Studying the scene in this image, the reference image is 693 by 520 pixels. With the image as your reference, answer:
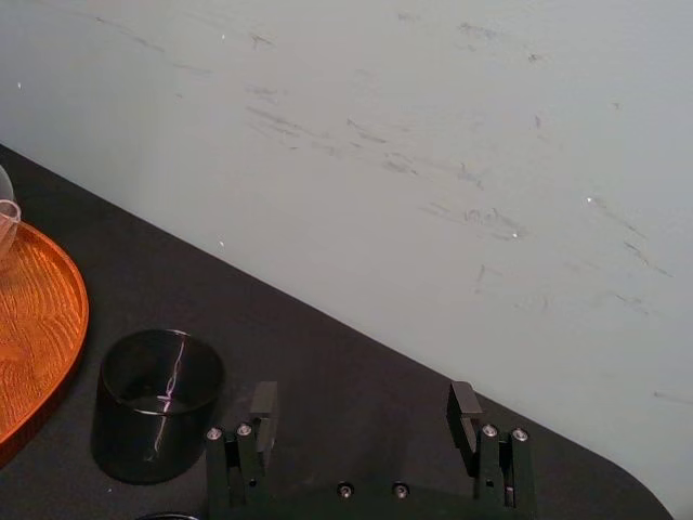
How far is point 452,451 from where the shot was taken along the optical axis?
13.45 inches

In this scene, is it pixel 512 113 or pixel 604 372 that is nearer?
pixel 512 113

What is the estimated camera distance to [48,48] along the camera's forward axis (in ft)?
1.468

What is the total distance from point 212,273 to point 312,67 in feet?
0.726

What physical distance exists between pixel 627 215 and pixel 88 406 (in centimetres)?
40.8

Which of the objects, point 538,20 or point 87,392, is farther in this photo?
point 538,20

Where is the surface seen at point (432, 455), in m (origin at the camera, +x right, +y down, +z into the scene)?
(0.065, 0.147, 0.330)

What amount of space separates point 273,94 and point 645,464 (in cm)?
49.5

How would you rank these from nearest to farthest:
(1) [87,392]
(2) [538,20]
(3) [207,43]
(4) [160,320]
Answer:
(1) [87,392] → (2) [538,20] → (4) [160,320] → (3) [207,43]

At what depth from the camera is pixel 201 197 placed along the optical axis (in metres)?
0.452

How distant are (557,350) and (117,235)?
0.446 m

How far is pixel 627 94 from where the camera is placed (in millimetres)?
305

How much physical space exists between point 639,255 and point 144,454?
14.87 inches

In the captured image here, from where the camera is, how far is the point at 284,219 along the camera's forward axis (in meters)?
0.432

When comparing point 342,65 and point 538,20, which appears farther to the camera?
point 342,65

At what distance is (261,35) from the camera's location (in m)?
0.374

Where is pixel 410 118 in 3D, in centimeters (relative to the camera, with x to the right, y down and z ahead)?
(5.3, -12.5, 36.0)

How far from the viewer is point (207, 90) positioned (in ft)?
1.341

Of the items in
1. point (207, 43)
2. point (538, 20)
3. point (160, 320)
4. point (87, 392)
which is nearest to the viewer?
point (87, 392)

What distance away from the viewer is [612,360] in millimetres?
378

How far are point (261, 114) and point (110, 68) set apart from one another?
17.5 centimetres

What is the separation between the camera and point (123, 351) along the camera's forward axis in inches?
9.70

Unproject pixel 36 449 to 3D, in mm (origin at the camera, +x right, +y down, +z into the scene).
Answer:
(-171, 100, 231)
